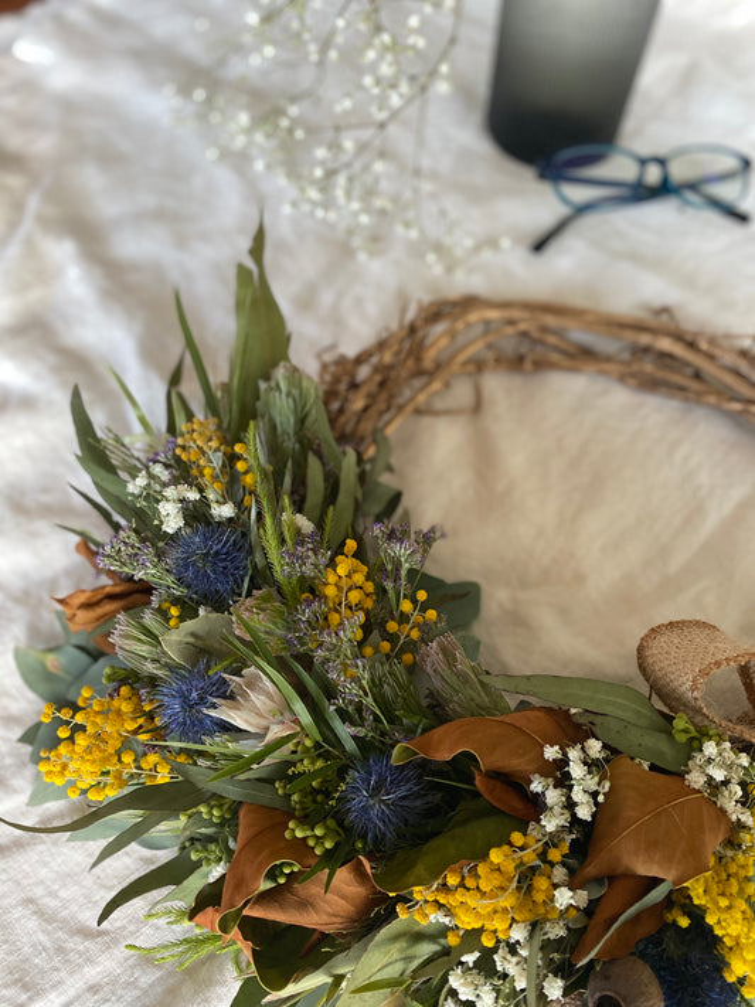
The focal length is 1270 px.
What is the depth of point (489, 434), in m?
0.753
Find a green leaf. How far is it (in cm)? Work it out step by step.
Pixel: (254, 340)
Edge pixels: (237, 439), (262, 227)
Size in pixels = sqrt((262 - 237)**2 + (439 - 227)**2) = 213 px
Actual size ~ 10.9 cm
Distance = focal length * actual size / size in pixels = 1270 * 10.9 / 213 = 65.0 cm
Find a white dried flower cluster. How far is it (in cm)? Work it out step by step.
Pixel: (571, 786)
Edge pixels: (543, 837), (594, 738)
Size in pixels = sqrt((594 - 543)**2 + (837 - 738)**2) = 111 px
Actual size ~ 4.3 cm
Distance = focal length * actual size / size in pixels = 1270 * 4.3 / 111 = 49.2 cm
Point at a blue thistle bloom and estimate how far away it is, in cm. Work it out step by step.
Pixel: (387, 802)
Edge pixels: (344, 819), (428, 785)
Size in pixels = sqrt((428 - 344)**2 + (819 - 785)**2) = 91 px
Actual size ~ 3.6 cm
Distance = focal length * actual size / size in pixels = 1270 * 3.6 / 91 = 50.2 cm
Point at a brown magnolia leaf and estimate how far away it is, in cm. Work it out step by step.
Pixel: (503, 741)
Edge pixels: (402, 747), (587, 735)
Size in pixels = sqrt((587 - 402)**2 + (747 - 735)**2) = 185 px
Actual size ~ 7.2 cm
Distance = focal length * actual size / size in pixels = 1270 * 7.2 / 185 = 49.4 cm
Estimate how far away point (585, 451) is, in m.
0.739
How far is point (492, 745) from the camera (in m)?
0.493
